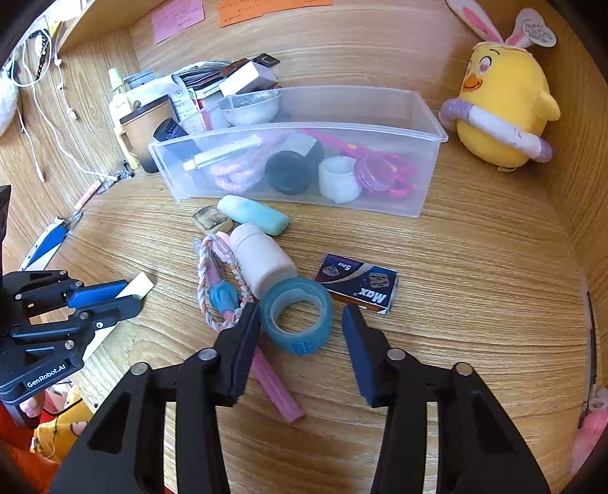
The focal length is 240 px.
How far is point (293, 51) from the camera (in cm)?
28.8
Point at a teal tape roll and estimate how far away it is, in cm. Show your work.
Pixel: (292, 290)
Endpoints: (296, 277), (296, 354)
Span in the image = 354 - 277 = 77 px
True span: about 4.1 cm
Distance = focal length * true span / span in the image = 240 * 4.1 / 77 = 12.8 cm
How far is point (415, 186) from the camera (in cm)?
14.8
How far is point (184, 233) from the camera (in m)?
0.200
